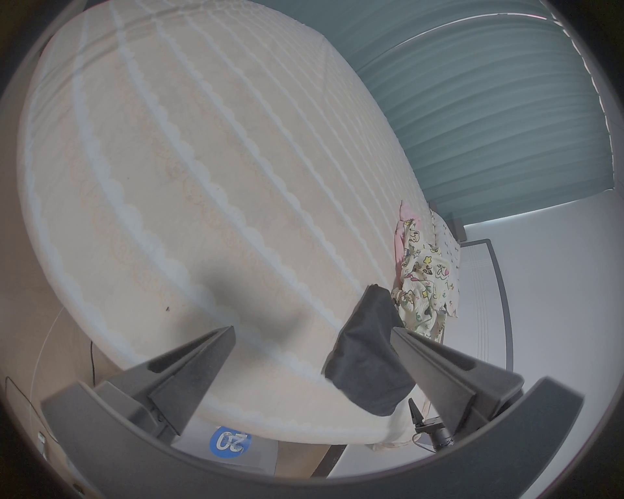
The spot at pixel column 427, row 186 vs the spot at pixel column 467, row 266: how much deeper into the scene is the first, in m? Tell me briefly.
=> 0.341 m behind.
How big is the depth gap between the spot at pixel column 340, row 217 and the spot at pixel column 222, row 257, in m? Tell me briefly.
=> 0.135 m, approximately.
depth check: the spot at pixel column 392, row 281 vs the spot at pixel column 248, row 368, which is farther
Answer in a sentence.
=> I'd go with the spot at pixel column 392, row 281.
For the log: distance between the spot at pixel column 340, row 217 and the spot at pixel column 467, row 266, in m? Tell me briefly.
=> Close to 1.365 m.
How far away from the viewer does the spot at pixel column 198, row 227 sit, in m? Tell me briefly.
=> Maybe 0.129 m.
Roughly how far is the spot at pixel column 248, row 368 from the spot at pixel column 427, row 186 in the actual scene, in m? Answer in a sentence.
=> It comes to 1.817 m.
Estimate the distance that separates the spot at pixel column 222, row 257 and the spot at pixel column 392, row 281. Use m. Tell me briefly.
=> roughly 0.378 m
